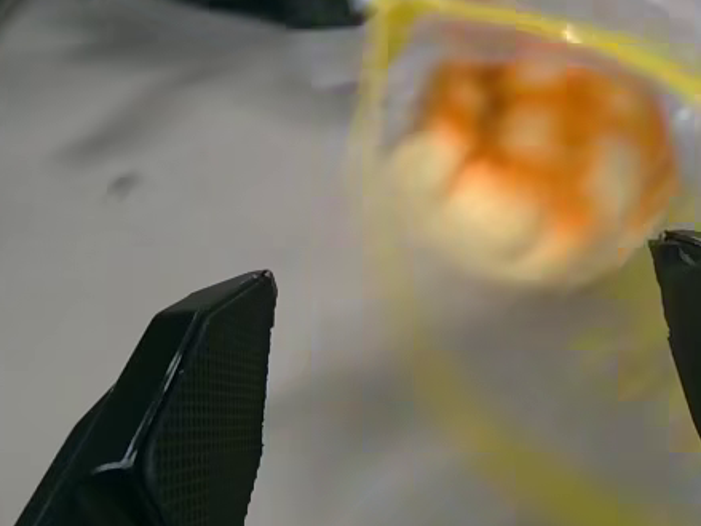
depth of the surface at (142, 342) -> Around 0.077 metres.
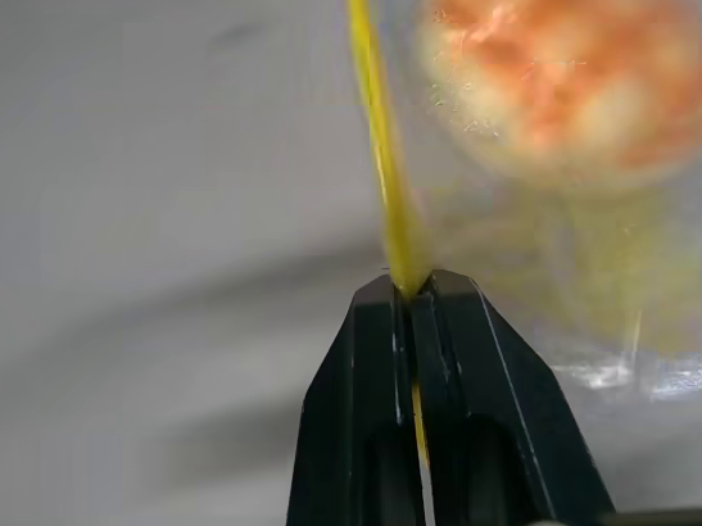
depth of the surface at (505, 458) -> Around 0.062 metres.
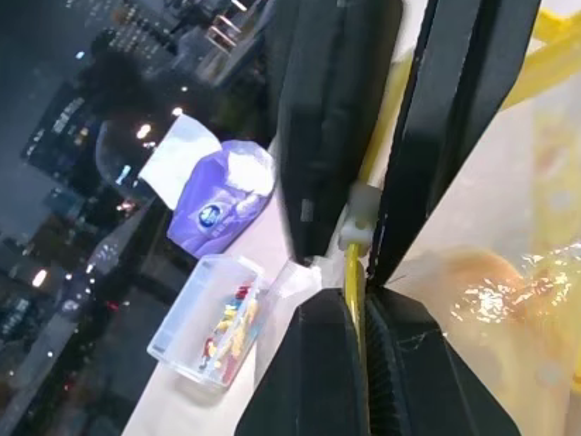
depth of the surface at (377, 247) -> Around 0.093 metres.
